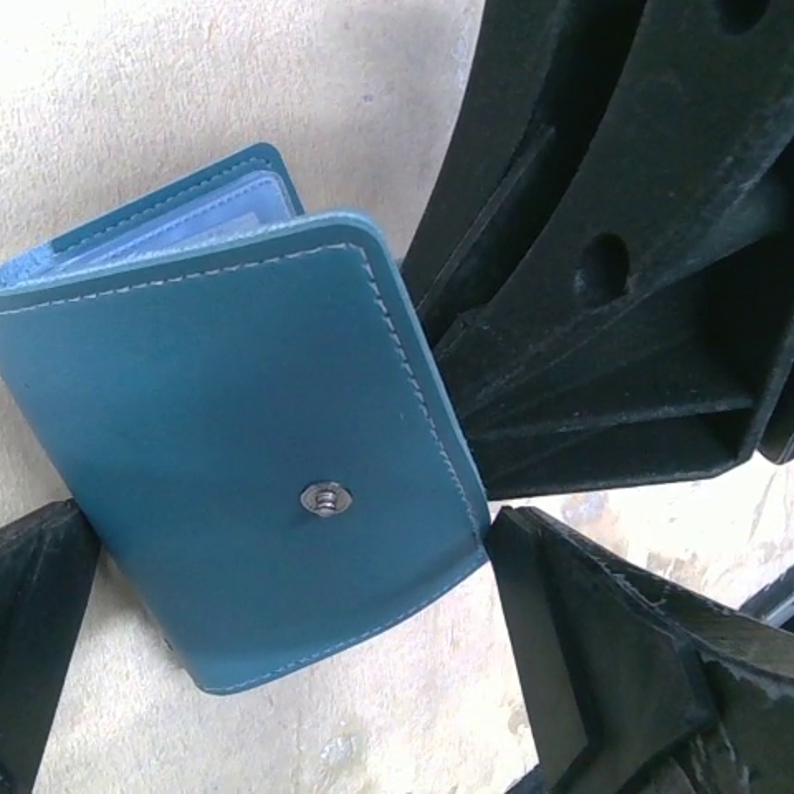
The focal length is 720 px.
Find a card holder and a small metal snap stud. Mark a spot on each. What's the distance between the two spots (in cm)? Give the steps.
Card holder: pixel (200, 334), depth ≈ 10.5 cm
Small metal snap stud: pixel (328, 500), depth ≈ 12.2 cm
Gap across the image ≈ 3.3 cm
Depth gap = 12.2 − 10.5 = 1.7 cm
Total distance = √(gap across the image² + depth gap²) = √(3.3² + 1.7²) = 3.7 cm
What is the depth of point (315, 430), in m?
0.114
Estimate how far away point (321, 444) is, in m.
0.116
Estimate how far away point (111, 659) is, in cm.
16.3
